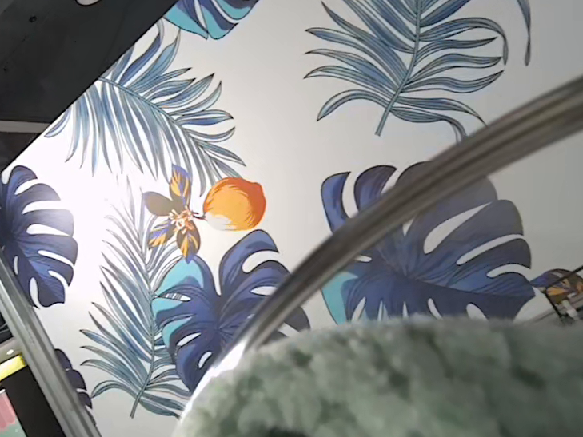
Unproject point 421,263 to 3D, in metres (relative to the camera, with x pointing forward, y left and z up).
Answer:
(0.667, -0.151, -0.051)

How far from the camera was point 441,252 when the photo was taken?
25.94 inches

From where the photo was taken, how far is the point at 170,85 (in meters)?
0.703

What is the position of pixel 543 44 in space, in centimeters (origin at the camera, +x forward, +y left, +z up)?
(60.8, -26.2, 17.2)

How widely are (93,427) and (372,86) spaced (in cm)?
61.7

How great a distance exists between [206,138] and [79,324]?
13.14 inches

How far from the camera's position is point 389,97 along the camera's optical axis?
2.128 ft

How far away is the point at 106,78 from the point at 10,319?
0.371m

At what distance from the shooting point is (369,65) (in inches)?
25.52

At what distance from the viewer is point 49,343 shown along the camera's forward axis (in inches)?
31.31

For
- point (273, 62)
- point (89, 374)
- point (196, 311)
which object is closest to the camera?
point (273, 62)

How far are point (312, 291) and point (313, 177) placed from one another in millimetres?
576

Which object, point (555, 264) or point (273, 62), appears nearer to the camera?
point (555, 264)

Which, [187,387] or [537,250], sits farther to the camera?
[187,387]

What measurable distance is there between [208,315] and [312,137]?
268 mm

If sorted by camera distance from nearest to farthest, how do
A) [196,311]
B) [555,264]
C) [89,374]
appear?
[555,264] < [196,311] < [89,374]

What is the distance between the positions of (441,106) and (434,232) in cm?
13.5

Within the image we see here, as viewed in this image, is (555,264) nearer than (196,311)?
Yes

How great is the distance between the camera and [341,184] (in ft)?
2.207

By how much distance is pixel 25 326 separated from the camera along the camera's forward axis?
78.1 cm

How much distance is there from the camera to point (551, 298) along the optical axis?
2.039 feet

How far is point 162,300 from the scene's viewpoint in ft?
2.445

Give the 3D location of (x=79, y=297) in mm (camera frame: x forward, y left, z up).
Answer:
(774, 322, -111)
